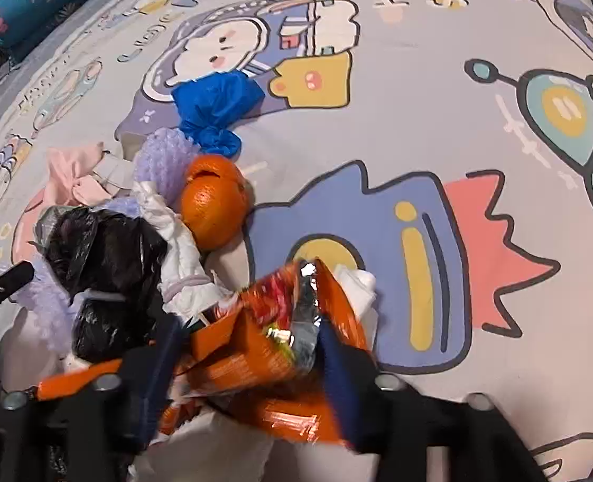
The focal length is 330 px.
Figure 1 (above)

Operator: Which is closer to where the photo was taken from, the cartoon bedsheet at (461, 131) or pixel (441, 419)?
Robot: Pixel (441, 419).
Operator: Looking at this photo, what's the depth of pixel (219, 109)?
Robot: Roughly 9.0 inches.
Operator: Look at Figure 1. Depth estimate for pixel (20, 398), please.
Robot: Roughly 2.0 inches.
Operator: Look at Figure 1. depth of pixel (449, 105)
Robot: Roughly 7.9 inches.
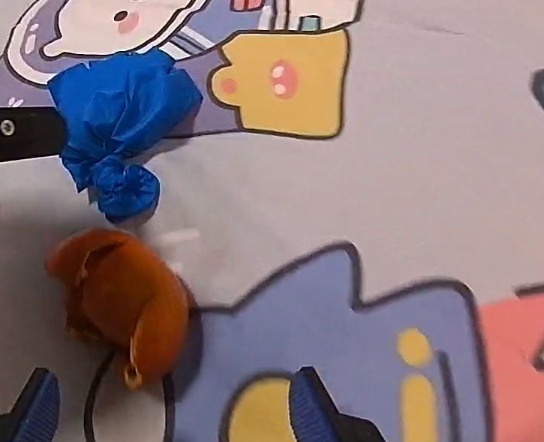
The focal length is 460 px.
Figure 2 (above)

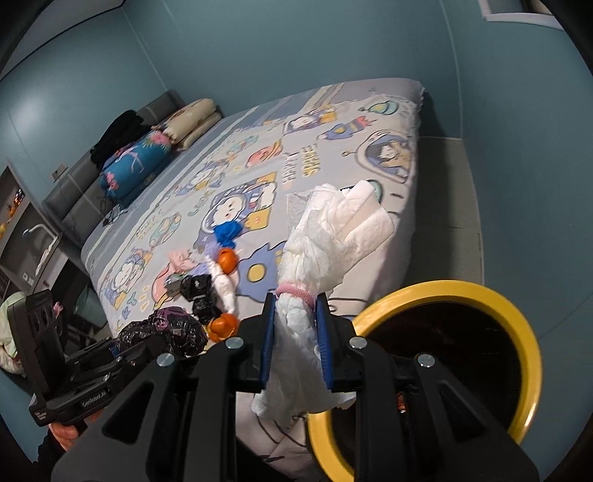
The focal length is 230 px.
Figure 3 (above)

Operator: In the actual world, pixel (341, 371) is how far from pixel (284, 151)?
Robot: Roughly 31.3 inches.
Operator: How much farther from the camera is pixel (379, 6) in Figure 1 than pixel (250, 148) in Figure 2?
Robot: 2.4 inches.
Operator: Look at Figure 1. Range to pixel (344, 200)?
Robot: Roughly 7.7 inches.
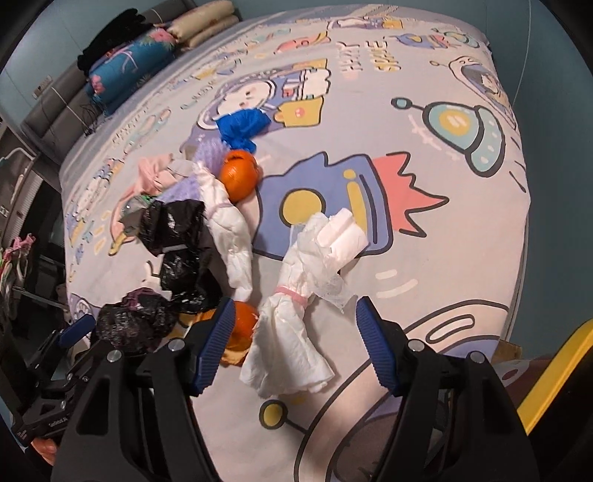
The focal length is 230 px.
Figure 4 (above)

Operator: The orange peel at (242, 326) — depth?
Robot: Roughly 6.0 inches.
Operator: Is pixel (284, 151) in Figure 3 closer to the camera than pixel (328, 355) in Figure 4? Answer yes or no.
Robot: No.
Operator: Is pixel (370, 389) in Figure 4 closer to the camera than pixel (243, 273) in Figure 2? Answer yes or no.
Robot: Yes.
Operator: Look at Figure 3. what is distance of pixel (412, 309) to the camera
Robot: Roughly 9.4 inches.
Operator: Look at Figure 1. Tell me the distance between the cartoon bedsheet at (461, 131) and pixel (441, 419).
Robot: Roughly 7.2 inches.
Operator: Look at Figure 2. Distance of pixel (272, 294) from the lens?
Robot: Roughly 7.1 inches.
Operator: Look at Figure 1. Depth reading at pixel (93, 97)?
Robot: Roughly 14.4 inches.
